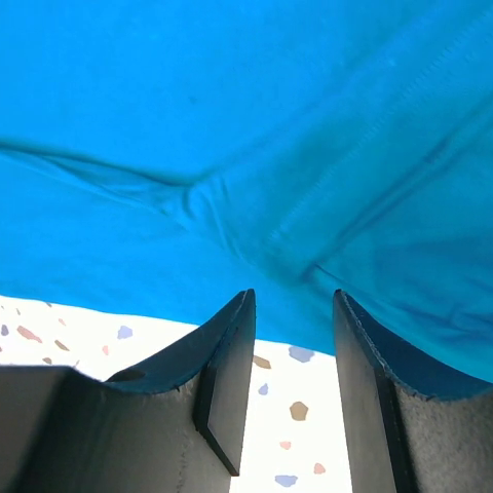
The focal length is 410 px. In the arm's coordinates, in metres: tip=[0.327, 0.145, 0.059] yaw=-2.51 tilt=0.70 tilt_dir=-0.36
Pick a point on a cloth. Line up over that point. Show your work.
Cloth: pixel (168, 156)
Going straight down, the gripper lands at: (336, 262)
Error right in the image ≈ -0.094 m
Error up in the image ≈ 0.045 m
Image right, in the arm's axes = (cos(yaw), sin(yaw)) = (cos(-2.51), sin(-2.51)) = (-0.807, -0.590)
Image up, in the arm's axes = (-sin(yaw), cos(yaw)) = (0.590, -0.807)
Move = error right × image right + error up × image up = -0.094 × (-0.807, -0.590) + 0.045 × (0.590, -0.807) = (0.102, 0.019) m
New position = tip + move = (0.327, 0.145) + (0.102, 0.019) = (0.429, 0.164) m
Distance to move = √(0.102² + 0.019²) = 0.104 m
Lined up before moving (within 0.02 m)? 0.104 ≥ 0.02, so no
